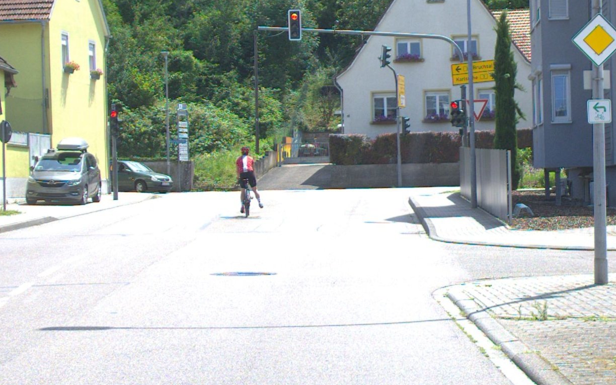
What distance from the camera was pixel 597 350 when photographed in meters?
12.7

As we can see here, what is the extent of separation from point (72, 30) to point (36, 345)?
4706 cm

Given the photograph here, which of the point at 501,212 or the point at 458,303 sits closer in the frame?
the point at 458,303

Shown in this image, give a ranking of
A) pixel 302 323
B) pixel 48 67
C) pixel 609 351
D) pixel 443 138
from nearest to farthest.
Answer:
pixel 609 351 → pixel 302 323 → pixel 48 67 → pixel 443 138

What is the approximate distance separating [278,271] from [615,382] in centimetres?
1187

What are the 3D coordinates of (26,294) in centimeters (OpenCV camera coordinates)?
(-318, 115, 1951)

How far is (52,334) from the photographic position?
14688 millimetres

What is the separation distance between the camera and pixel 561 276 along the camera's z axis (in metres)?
21.4

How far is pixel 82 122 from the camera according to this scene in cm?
6086

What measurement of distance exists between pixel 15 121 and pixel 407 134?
2942 cm

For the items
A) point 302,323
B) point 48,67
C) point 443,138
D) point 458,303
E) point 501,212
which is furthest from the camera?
point 443,138

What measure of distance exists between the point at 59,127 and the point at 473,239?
31079 mm

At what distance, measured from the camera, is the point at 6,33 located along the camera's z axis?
59.6 metres

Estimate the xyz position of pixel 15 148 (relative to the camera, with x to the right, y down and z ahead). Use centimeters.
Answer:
(-890, -132, 5245)

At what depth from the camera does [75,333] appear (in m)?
14.7

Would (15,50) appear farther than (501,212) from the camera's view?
Yes

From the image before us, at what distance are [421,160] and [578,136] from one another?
3493 cm

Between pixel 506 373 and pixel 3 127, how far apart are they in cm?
4094

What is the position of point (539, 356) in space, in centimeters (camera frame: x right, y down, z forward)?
(168, 119, 1256)

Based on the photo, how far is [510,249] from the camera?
2760cm

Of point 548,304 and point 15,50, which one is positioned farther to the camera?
point 15,50

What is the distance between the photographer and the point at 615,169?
43.6m

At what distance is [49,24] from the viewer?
59.1 metres
